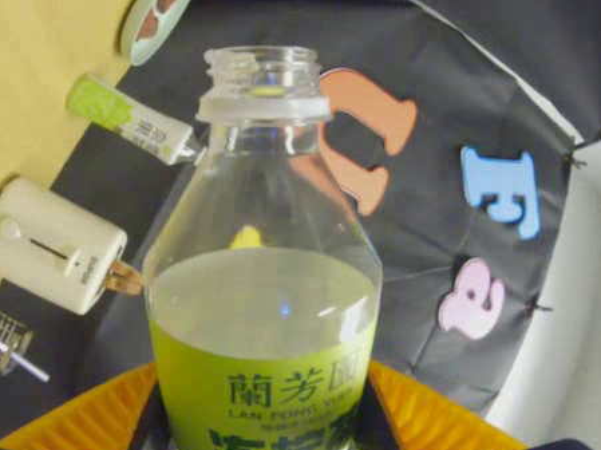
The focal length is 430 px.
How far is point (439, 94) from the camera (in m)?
1.043
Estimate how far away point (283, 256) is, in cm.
10.0
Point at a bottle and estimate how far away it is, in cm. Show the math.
Position in the image: (259, 265)
Endpoints: (146, 294), (378, 294)
Span in pixels = 378 - 146 = 232 px
Physical span ≈ 5.8 cm
Distance from the camera = focal length · physical span / span in pixels = 430 · 5.8 / 232 = 10.8 cm
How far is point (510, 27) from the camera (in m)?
0.962
